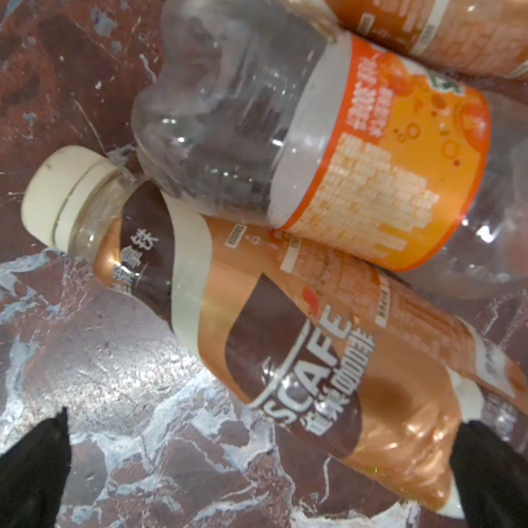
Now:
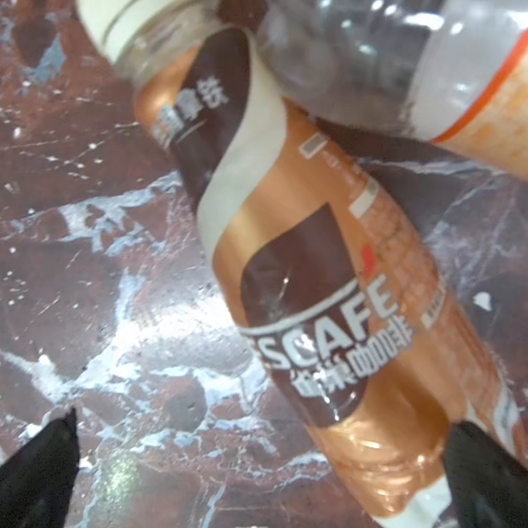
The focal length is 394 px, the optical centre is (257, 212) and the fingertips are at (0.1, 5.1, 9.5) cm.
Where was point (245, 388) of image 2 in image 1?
[147, 445]
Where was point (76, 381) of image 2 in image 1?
out of view
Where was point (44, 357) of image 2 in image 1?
out of view
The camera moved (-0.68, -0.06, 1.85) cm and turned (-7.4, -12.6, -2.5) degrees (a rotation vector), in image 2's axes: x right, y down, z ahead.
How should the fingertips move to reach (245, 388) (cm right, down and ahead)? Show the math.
In image 1: (147, 445)
Lens distortion: small, but non-square pixels can throw off triangulation
Depth by eye ≈ 16.9 cm
Right of the camera ≈ -0.5 cm
Down from the camera ≈ 7.0 cm
Offset = (right, down, depth) - fingertips = (-0.5, 7.0, 16.9) - (0.1, 5.1, 9.5) = (-0.6, 1.9, 7.4) cm
Between the fingers? no
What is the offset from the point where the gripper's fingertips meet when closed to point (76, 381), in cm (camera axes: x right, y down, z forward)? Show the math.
In image 1: out of view, so can't triangulate
Depth by eye ≈ 18.0 cm
Right of the camera ≈ -8.3 cm
Down from the camera ≈ 7.2 cm
Offset = (right, down, depth) - fingertips = (-8.3, 7.2, 18.0) - (0.1, 5.1, 9.5) = (-8.4, 2.1, 8.5) cm
Between the fingers? no
